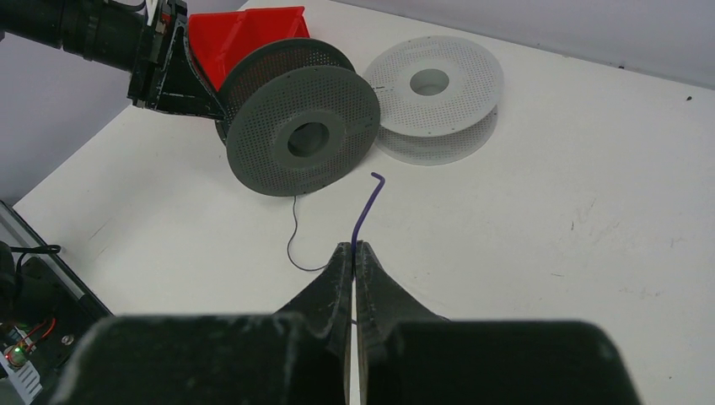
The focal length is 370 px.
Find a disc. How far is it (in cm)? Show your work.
Position in the image: (306, 121)
Opposite edges: (231, 166), (374, 95)
Span in pixels = √((374 - 231)² + (166 - 95)²) = 160 px
True span ≈ 19.8 cm
Depth = focal length · true span / span in pixels = 370 · 19.8 / 160 = 45.8 cm
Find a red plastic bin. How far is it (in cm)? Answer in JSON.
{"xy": [227, 29], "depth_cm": 70.0}
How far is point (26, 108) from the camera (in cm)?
64.1
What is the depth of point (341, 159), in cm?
50.9
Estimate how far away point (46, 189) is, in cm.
65.0
